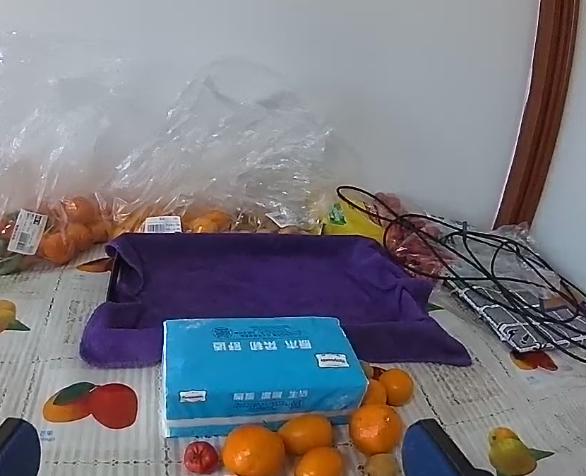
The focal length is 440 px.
Input: How far into the scene is the point at (138,284), counting from the camera (centimeters)? Return JSON.
Output: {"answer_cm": 47.0}
Input: Report the depth value at the purple towel-lined tray at pixel (265,268). (in centimeters) Return JSON.
Output: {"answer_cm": 55.4}
Input: From the camera, how far is the loose round oranges at pixel (252,453) (centimeters)? Return JSON.
Output: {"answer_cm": 27.2}
Input: Which lies at the greater depth: the point at (151,229) or the point at (372,125)? Return JSON.
Output: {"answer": "point at (372,125)"}
Input: please estimate depth for the point at (330,325)
(in centimeters) Return JSON.
Output: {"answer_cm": 37.9}
Input: Distance from the loose round oranges at pixel (252,453) to the purple towel-lined tray at pixel (265,268) (centimeters)? Return JSON.
Output: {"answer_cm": 30.3}
Input: Estimate the distance between the camera and the point at (546,200). (in centimeters) Return JSON.
Output: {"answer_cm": 75.5}
